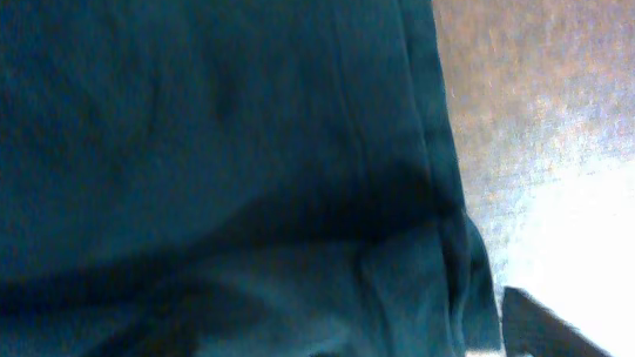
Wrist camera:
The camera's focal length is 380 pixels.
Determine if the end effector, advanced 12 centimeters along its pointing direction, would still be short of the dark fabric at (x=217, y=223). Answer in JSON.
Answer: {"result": false}
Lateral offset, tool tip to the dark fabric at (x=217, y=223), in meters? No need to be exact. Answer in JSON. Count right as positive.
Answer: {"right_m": -0.05}
